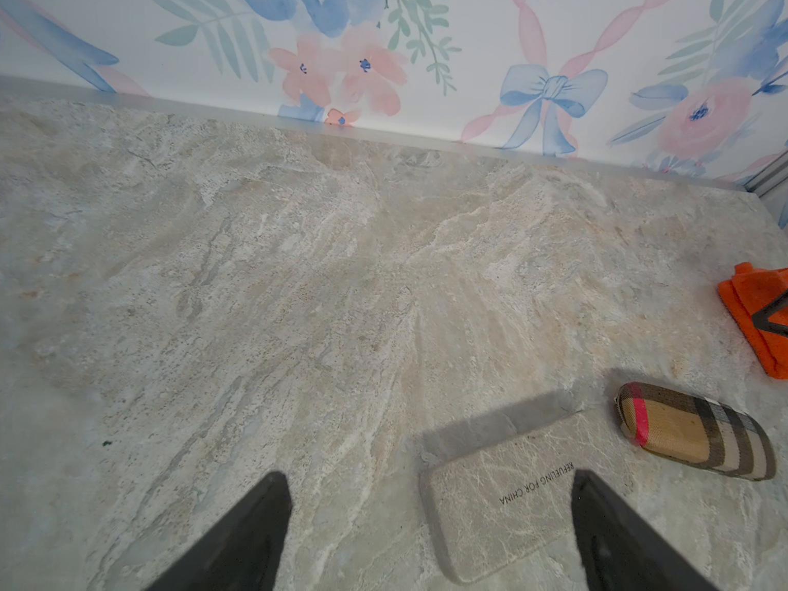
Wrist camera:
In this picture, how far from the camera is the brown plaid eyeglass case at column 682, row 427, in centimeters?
30.3cm
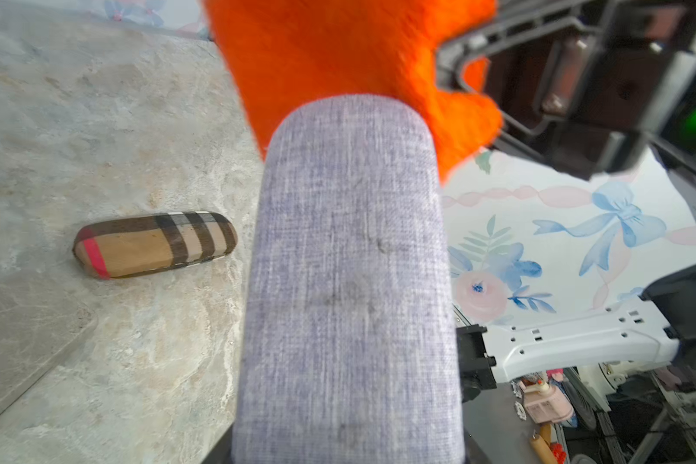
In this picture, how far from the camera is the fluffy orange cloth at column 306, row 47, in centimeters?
10.3cm
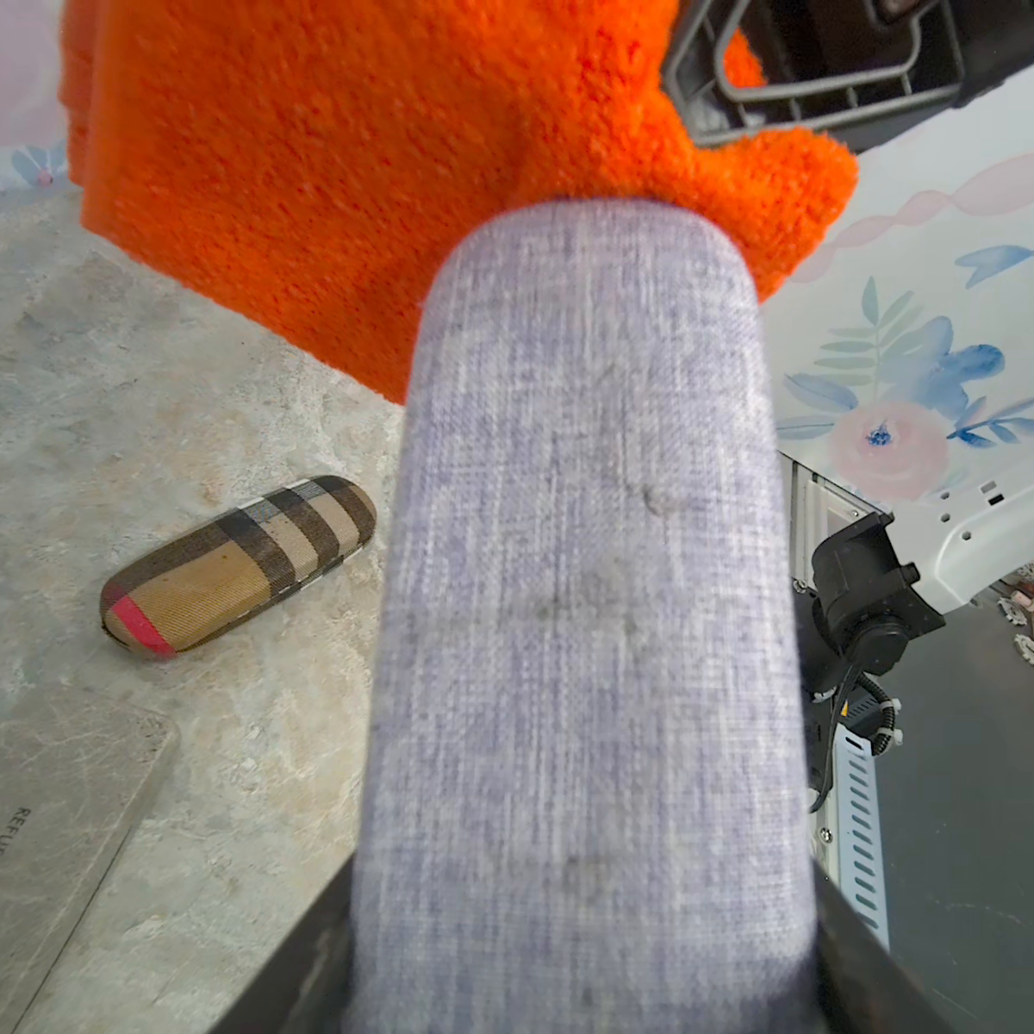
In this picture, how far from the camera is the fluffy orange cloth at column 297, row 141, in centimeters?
10.5cm
